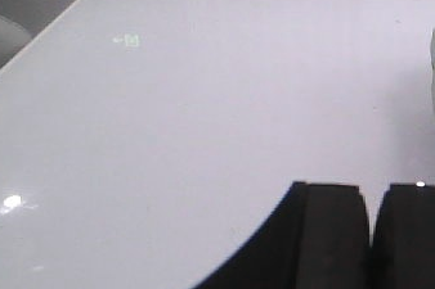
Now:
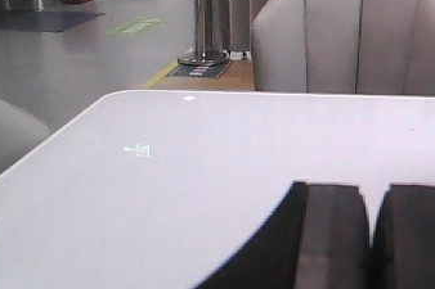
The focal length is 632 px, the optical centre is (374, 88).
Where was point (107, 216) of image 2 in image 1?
[97, 122]
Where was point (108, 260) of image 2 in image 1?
[102, 165]
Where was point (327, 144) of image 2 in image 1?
[312, 40]
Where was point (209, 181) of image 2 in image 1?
[195, 83]
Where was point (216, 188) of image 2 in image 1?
[203, 89]
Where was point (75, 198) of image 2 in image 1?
[63, 105]
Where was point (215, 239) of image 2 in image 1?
[205, 141]
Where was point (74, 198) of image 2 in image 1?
[61, 105]
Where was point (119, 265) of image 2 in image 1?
[113, 170]
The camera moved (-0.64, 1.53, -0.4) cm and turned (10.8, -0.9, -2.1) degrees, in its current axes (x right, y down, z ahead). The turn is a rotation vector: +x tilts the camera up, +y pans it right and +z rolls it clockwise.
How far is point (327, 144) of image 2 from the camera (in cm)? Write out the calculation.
Match in image 1: (312, 40)
Lens distortion: small
Corrected for the turn = (312, 40) rotated by (-10.8, 0.9, 2.1) degrees = (321, 157)
Shift in y = 157 - 144 = 13 px
Pixels from centre = 157 - 88 = 69 px
Depth = (focal length · move down - pixels from centre · move ahead) / shift = (632 · 1.53 - 69 · (-0.4)) / 13 = (966.96 - (-27.6)) / 13 = 994.56 / 13 = 76.5 cm
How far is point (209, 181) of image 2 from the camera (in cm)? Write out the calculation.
Match in image 1: (195, 83)
Lens distortion: small
Corrected for the turn = (195, 83) rotated by (-10.8, 0.9, 2.1) degrees = (201, 197)
Shift in y = 197 - 181 = 16 px
Pixels from centre = 197 - 88 = 109 px
Depth = (focal length · move down - pixels from centre · move ahead) / shift = (632 · 1.53 - 109 · (-0.4)) / 16 = (966.96 - (-43.6)) / 16 = 1010.56 / 16 = 63.2 cm
